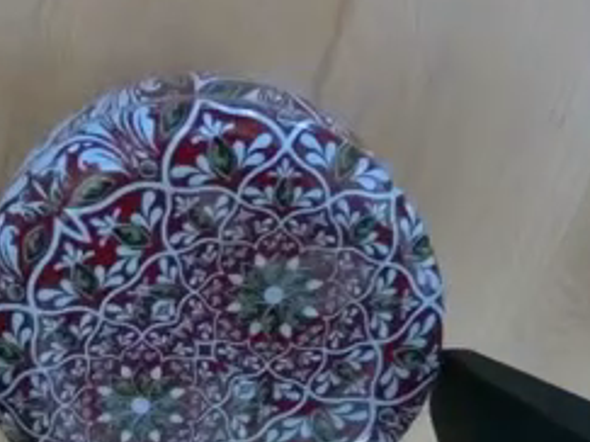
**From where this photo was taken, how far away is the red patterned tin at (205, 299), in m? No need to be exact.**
Approximately 0.10 metres.

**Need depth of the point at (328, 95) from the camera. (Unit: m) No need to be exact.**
Roughly 0.13 metres from the viewpoint.

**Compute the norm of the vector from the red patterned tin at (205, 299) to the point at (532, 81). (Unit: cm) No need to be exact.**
Straight line: 7 centimetres.

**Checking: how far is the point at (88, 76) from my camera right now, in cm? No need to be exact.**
The camera is 13 centimetres from the point at (88, 76).

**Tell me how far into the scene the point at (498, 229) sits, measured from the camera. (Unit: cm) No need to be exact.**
I'd estimate 14 centimetres.

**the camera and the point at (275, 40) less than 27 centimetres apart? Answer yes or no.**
Yes.

